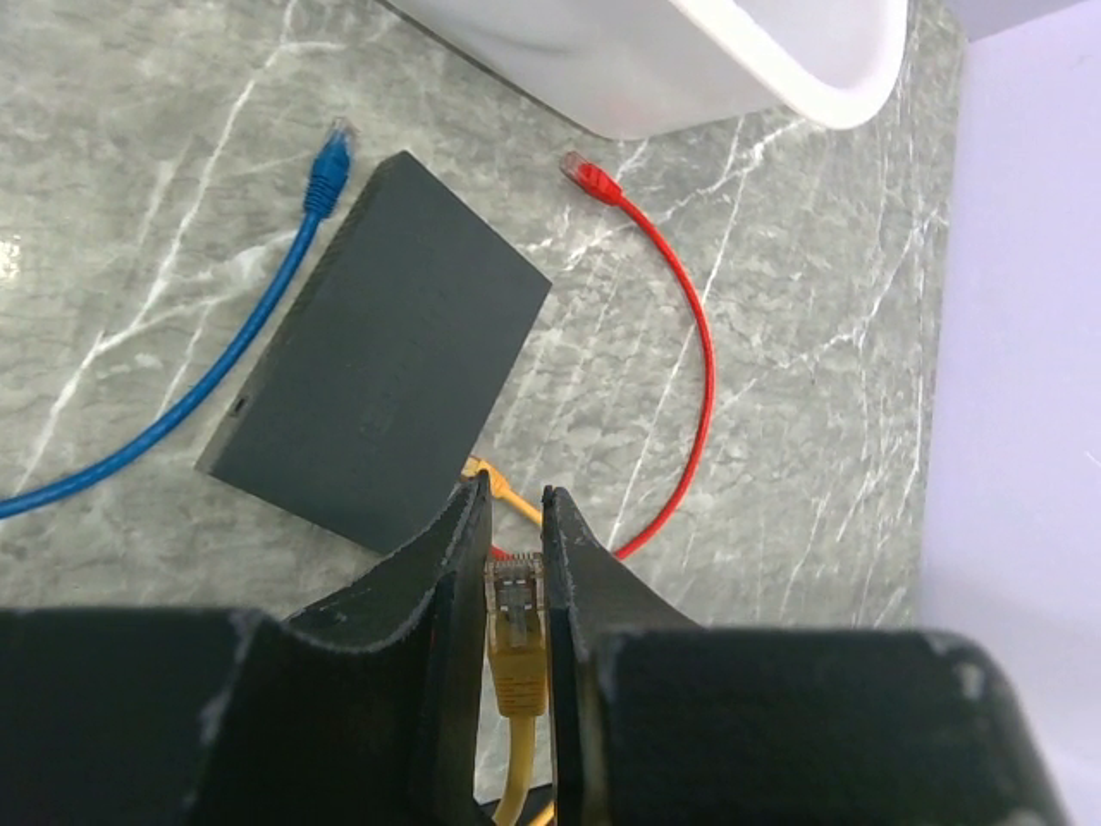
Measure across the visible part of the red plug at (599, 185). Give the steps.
Actual span ≈ 4.3 cm
Opposite edges: (564, 158), (622, 202)
Span in the image = sqrt((622 - 564)^2 + (202 - 158)^2) = 73 px
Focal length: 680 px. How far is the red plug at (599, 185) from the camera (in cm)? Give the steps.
Distance = focal length * actual span / span in the image = 680 * 4.3 / 73 = 40.1 cm
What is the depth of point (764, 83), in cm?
25.7
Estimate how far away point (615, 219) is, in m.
0.41
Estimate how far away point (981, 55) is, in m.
0.75
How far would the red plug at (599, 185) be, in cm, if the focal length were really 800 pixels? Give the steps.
Distance = focal length * actual span / span in the image = 800 * 4.3 / 73 = 47.1 cm
